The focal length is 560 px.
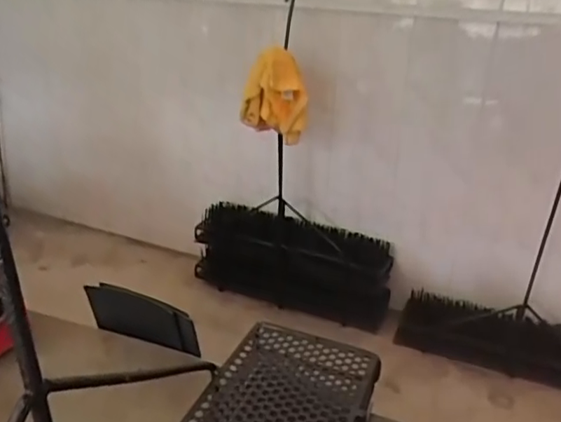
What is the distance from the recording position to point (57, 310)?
173.5 cm

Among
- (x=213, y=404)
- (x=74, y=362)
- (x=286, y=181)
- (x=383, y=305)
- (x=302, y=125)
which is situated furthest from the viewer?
(x=383, y=305)

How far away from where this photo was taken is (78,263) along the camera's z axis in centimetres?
196.3

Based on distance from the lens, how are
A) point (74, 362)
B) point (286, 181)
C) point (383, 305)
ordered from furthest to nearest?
1. point (383, 305)
2. point (286, 181)
3. point (74, 362)

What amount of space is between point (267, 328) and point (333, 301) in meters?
1.143

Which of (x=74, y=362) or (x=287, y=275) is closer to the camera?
(x=74, y=362)

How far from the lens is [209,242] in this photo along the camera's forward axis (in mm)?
1798

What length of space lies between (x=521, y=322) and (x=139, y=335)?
117.9 centimetres

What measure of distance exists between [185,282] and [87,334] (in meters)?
1.085

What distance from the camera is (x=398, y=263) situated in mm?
1738

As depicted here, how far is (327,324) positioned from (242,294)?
36.7 cm

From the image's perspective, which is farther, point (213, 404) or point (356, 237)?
point (356, 237)

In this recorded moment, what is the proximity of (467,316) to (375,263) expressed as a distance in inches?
11.55

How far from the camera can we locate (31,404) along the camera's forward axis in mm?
316

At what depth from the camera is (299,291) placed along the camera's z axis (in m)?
1.789

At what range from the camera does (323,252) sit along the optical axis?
1649 mm

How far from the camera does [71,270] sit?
189.9 cm

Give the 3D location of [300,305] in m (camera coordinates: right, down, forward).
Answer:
(0.064, 0.311, 1.842)

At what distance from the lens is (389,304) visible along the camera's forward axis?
1801 millimetres

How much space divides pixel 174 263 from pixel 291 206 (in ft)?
1.638

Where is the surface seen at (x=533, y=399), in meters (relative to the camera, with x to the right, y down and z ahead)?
(0.641, 0.479, 1.424)

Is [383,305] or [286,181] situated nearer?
[286,181]

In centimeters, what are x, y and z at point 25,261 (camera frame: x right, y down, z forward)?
(-85.3, 16.8, 187.8)
